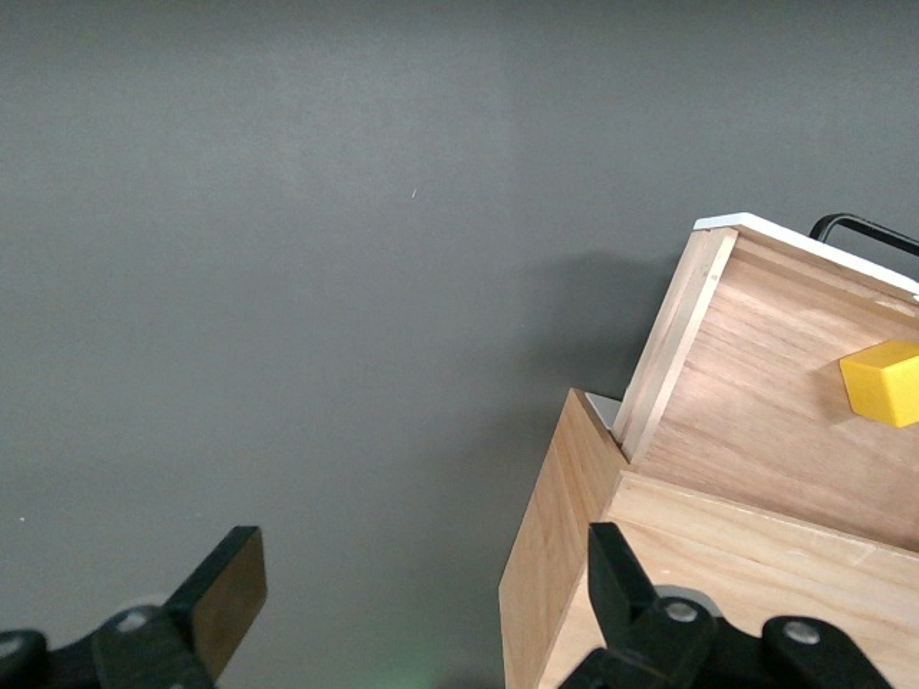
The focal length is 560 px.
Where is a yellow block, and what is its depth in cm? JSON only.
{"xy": [882, 372], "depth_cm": 42.0}
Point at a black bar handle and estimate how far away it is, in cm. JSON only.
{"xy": [850, 221], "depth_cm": 41.3}
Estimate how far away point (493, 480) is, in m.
0.616
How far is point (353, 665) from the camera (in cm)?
68.3
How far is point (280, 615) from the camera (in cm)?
66.6
